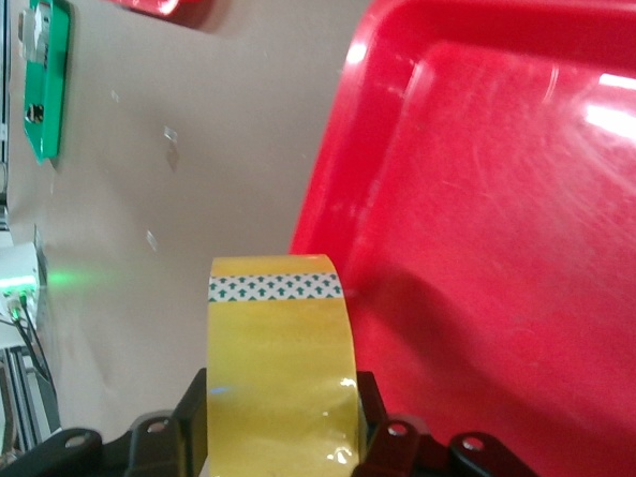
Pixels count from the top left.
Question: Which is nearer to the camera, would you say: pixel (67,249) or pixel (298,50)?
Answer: Pixel (298,50)

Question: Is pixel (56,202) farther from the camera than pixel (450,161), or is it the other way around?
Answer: Pixel (56,202)

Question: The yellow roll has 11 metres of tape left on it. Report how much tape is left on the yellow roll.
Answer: The yellow roll has 11 metres of tape left.

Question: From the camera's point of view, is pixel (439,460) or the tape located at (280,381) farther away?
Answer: The tape located at (280,381)

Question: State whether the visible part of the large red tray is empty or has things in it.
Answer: Empty

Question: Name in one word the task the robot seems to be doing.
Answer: Grasping

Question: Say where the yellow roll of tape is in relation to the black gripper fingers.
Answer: Between them

